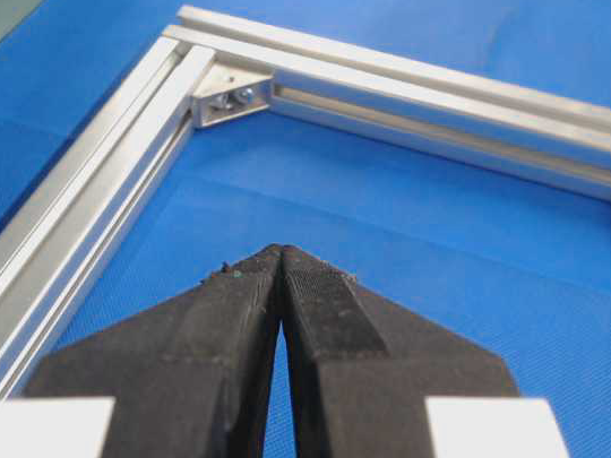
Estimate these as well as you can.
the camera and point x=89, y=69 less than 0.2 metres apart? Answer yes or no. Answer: No.
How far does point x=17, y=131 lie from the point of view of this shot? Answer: About 0.335 metres.
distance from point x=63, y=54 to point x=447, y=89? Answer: About 0.199 metres.
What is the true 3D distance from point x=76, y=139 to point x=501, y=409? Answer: About 0.298 metres.
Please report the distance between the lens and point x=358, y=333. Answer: About 0.091 metres.
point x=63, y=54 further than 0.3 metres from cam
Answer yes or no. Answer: Yes.
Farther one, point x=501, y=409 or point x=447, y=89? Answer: Point x=447, y=89.
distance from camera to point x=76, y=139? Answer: About 0.334 metres.
